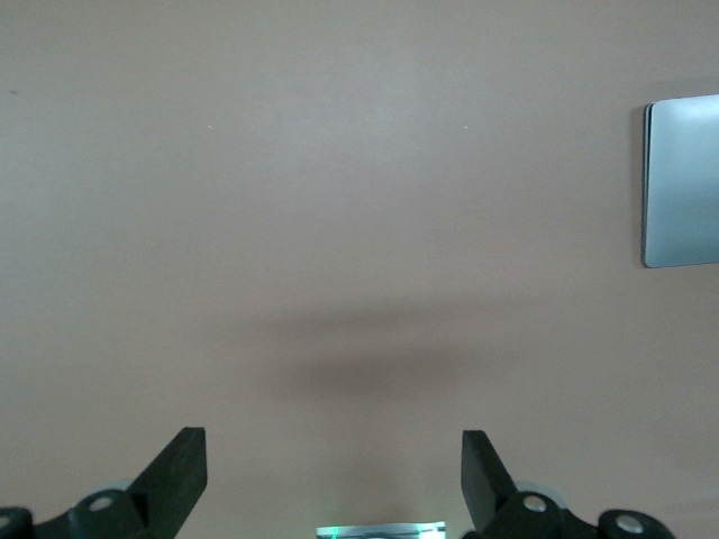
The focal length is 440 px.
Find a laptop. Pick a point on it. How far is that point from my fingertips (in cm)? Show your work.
Where the fingertips would meet: at (335, 438), depth ≈ 16.4 cm
Laptop: at (683, 181), depth ≈ 54.9 cm
Ahead = object depth − fingertip depth = 54.9 − 16.4 = 38.5 cm
Right of the fingertips ≈ 41.9 cm
Down from the fingertips ≈ -18.1 cm
Straight-line distance = √(ahead² + right² + down²) = √(38.5² + 41.9² + (-18.1)²) = 59.7 cm
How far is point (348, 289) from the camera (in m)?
0.592
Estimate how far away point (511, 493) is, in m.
0.113
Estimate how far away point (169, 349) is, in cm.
61.4
